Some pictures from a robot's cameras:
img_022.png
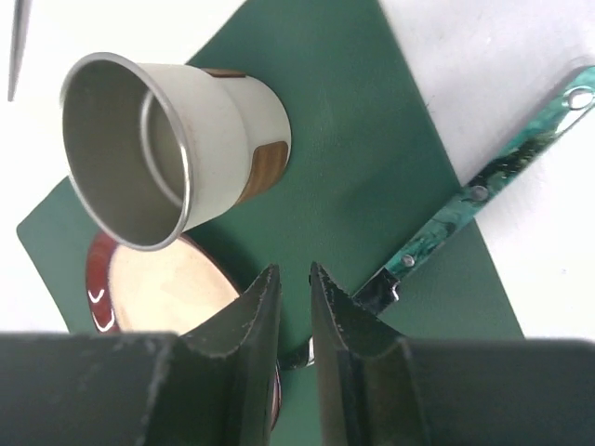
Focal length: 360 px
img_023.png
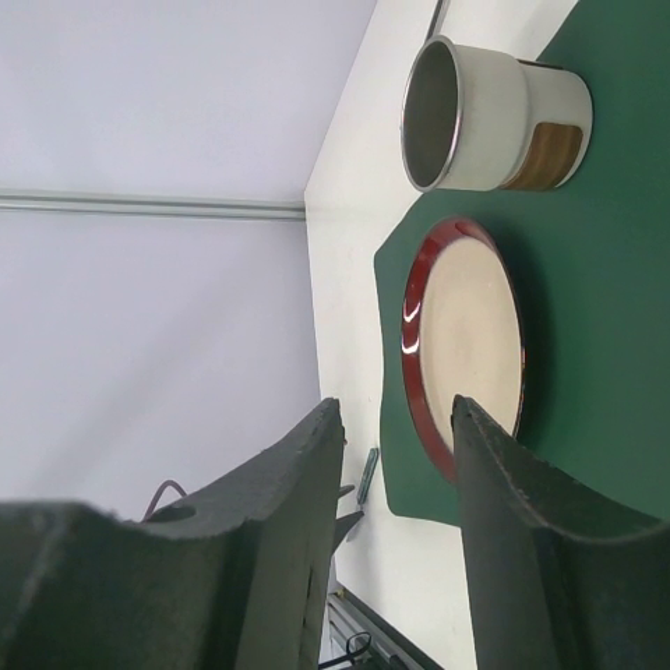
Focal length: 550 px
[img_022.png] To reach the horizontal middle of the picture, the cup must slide right.
